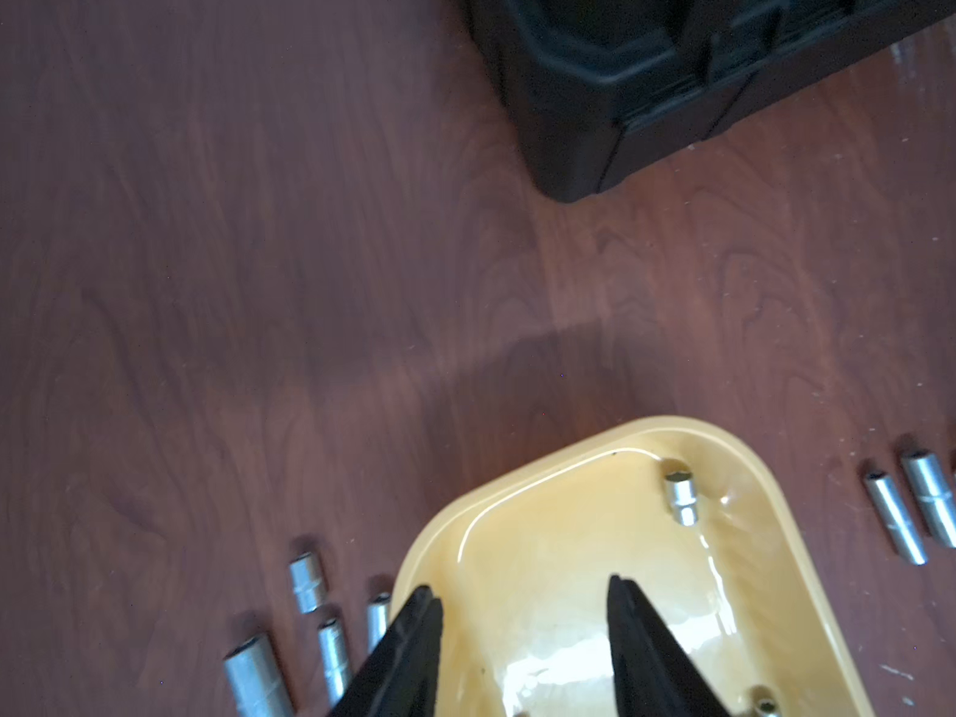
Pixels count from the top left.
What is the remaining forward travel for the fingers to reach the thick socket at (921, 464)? 11.3 cm
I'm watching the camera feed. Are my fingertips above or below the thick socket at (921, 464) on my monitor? below
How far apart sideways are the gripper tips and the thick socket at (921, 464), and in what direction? 21.5 cm right
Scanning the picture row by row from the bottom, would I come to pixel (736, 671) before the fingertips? yes
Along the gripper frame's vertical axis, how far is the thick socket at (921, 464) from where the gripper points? 6.3 cm down
